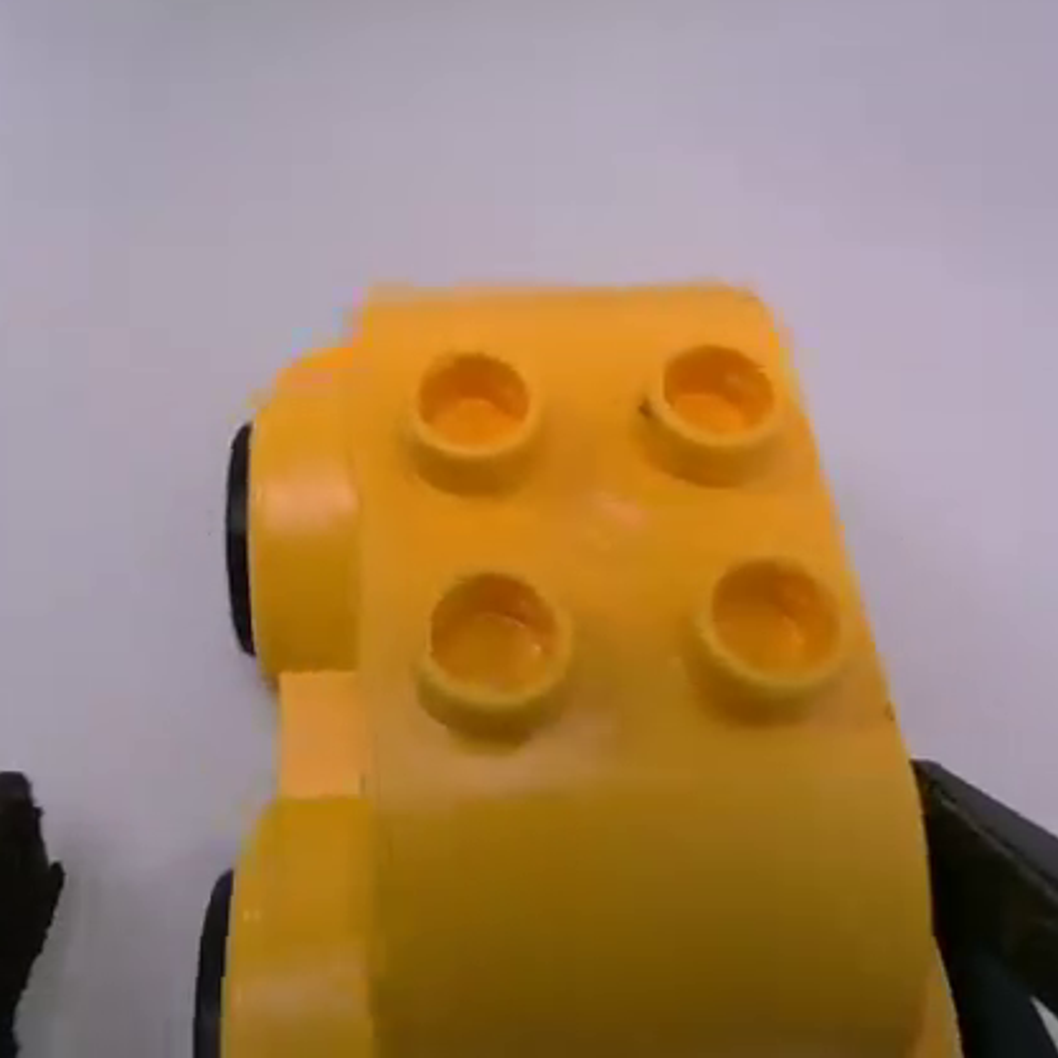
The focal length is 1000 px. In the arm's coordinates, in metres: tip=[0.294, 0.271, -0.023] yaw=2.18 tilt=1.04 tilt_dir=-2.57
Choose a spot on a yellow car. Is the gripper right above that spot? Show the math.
Yellow car: pixel (630, 879)
Where the gripper would land: (464, 825)
Gap right in the picture ≈ 0.010 m
Gap up in the picture ≈ -0.010 m
Picture right, in the arm's axes = (cos(yaw), sin(yaw)) = (cos(2.18), sin(2.18)) = (-0.572, 0.820)
Picture up, in the arm's axes = (-sin(yaw), cos(yaw)) = (-0.820, -0.572)
Move = gap right * picture right + gap up * picture up = 0.010 * (-0.572, 0.820) + (-0.010) * (-0.820, -0.572) = (0.002, 0.014) m
New position = tip + move = (0.294, 0.271) + (0.002, 0.014) = (0.296, 0.285) m
Length of the move = sqrt(0.002^2 + 0.014^2) = 0.014 m
Lined up (within 0.02 m)? 0.014 < 0.02, so yes
